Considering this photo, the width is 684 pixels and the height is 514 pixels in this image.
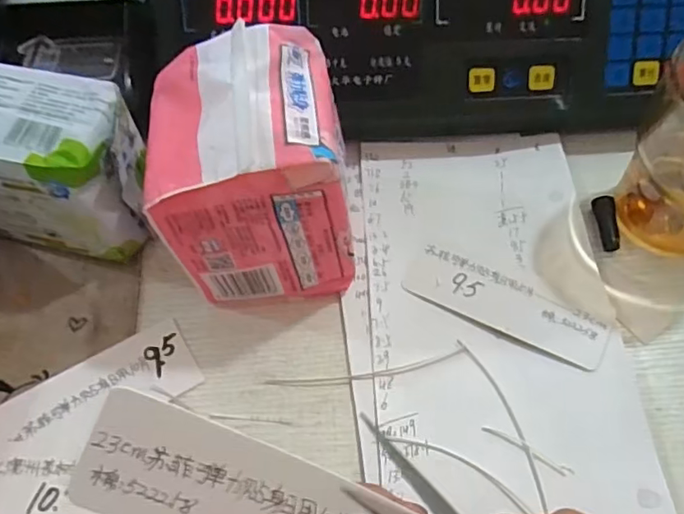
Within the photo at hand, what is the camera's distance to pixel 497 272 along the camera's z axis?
32.9cm

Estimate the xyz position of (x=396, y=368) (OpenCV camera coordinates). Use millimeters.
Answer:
(29, 60, 303)

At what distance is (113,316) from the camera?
322 millimetres

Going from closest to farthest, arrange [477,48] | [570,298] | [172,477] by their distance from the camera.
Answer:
[172,477] → [570,298] → [477,48]

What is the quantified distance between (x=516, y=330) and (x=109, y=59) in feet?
1.007

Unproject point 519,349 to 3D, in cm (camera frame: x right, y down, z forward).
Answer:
(9.6, 5.0, 30.5)

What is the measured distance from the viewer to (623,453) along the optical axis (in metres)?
0.276

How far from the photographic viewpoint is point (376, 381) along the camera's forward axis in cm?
30.0

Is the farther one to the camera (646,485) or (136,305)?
(136,305)

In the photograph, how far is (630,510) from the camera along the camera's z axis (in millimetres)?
261

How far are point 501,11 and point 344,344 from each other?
0.222 metres

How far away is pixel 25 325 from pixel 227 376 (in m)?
0.121

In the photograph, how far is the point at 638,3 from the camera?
348 mm

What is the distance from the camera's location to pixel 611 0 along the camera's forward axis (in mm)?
344

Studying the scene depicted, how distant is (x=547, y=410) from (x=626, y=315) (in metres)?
0.077

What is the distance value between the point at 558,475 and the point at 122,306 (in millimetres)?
249

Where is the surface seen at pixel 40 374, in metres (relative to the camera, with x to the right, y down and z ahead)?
(-0.162, 0.063, 0.303)

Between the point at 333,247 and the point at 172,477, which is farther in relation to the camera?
the point at 333,247

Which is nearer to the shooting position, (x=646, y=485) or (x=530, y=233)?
(x=646, y=485)

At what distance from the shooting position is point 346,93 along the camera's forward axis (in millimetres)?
355

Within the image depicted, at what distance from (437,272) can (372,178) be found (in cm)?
8.0

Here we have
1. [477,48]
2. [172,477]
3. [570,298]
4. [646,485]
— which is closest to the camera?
[172,477]

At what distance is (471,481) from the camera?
0.891ft
